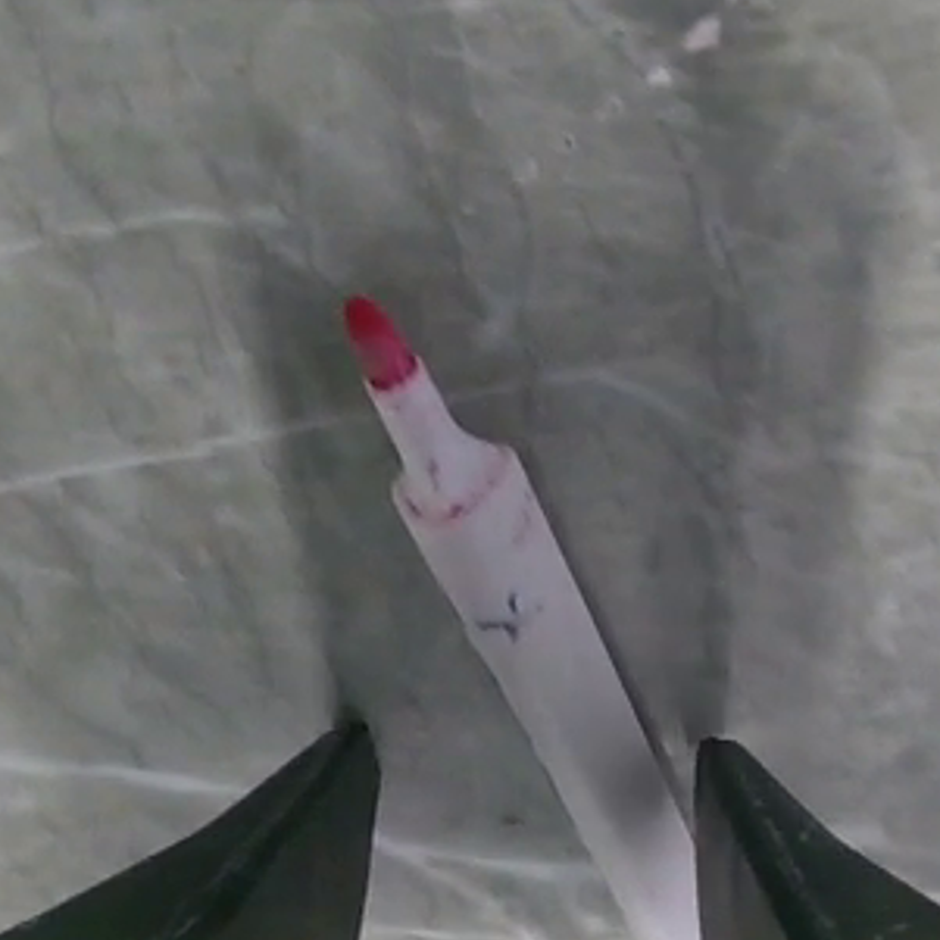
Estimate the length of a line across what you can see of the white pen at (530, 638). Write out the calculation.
Physical size ≈ 1.2 cm
Edge pixels: (486, 664), (584, 609)
Size in the image = √((584 − 486)² + (664 − 609)²) = 112 px
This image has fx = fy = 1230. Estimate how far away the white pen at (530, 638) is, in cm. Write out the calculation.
Depth = focal length × physical size / size in the image = 1230 × 1.2 / 112 = 13.2 cm
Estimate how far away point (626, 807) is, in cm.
15.4
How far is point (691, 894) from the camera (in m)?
0.17
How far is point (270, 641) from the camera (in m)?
0.14
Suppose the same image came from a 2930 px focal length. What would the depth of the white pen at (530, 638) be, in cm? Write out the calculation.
Depth = focal length × physical size / size in the image = 2930 × 1.2 / 112 = 31.4 cm
